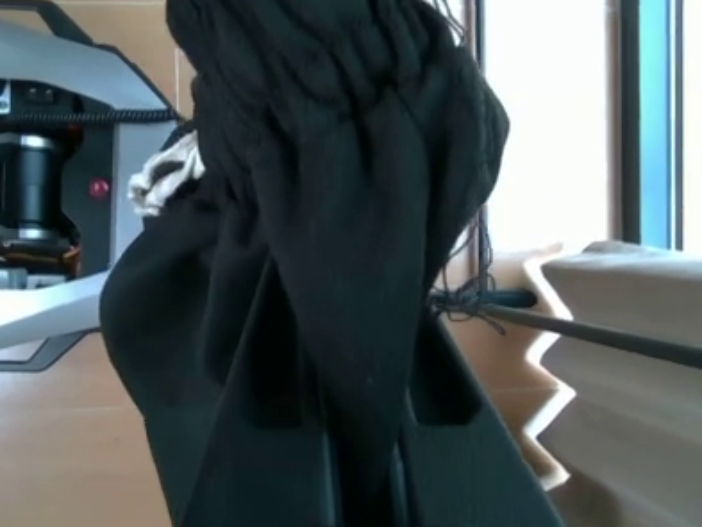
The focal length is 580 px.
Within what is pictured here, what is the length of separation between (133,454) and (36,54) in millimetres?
773

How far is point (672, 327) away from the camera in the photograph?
37.22 inches

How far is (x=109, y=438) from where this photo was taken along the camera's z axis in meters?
1.117

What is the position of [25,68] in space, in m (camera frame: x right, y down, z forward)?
(-0.508, -0.305, 0.843)

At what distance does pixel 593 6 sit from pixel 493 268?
1.882ft

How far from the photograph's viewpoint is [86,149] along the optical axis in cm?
87.3

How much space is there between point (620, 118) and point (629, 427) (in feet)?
2.041

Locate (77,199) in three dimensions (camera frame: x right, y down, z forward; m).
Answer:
(-0.438, -0.104, 0.877)

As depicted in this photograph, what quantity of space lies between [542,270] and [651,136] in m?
0.360

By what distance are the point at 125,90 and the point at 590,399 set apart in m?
1.060

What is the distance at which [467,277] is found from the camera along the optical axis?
1220 millimetres

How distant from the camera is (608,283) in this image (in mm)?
1083

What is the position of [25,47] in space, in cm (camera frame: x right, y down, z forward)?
(-50.9, -34.0, 84.4)

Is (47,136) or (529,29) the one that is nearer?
(47,136)

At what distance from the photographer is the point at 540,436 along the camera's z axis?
4.318ft

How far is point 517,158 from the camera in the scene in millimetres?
1211

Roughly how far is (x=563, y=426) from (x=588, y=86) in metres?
0.711

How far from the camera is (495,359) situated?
4.085ft

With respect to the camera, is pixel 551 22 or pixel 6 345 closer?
pixel 6 345

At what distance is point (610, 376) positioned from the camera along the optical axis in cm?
116.6
